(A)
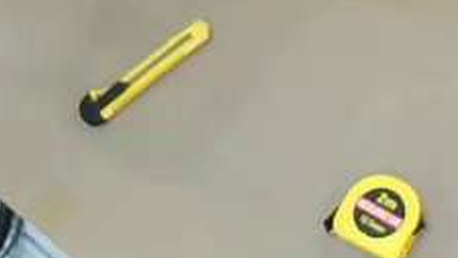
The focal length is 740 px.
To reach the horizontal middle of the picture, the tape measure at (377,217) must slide left.
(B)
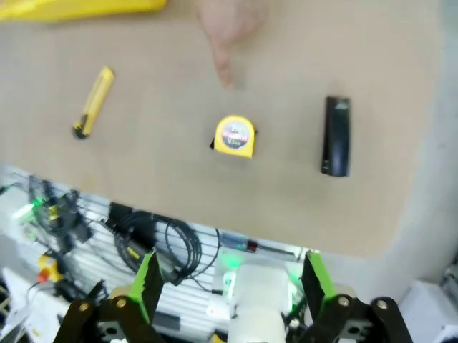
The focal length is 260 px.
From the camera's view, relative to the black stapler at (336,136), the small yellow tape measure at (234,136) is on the left.
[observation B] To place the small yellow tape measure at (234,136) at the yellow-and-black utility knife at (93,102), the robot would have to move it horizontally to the left in the image.
